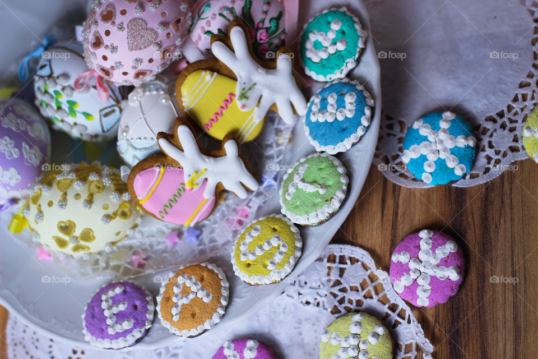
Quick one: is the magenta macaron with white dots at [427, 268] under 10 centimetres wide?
yes

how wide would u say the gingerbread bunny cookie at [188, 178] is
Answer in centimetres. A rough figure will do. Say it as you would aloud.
six centimetres

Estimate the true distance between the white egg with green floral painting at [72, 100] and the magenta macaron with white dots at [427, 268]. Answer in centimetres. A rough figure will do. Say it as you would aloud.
twenty-four centimetres

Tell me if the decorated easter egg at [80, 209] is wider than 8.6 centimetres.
no

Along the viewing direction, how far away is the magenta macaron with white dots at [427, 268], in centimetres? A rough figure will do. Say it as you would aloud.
thirty-eight centimetres

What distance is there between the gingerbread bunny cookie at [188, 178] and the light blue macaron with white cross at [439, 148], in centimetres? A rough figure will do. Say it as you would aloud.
fifteen centimetres

